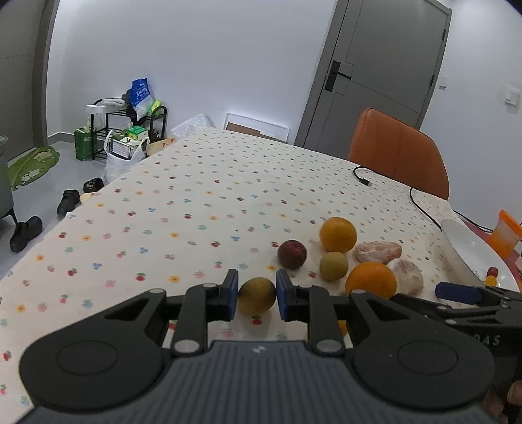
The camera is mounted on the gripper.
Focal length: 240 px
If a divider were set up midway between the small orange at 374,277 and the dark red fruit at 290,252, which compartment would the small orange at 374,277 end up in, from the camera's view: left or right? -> Right
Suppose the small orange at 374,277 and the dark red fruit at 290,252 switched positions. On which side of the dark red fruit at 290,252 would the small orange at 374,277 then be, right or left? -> Left
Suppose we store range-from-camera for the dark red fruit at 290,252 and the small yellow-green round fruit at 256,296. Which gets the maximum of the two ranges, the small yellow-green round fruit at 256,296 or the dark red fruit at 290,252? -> The dark red fruit
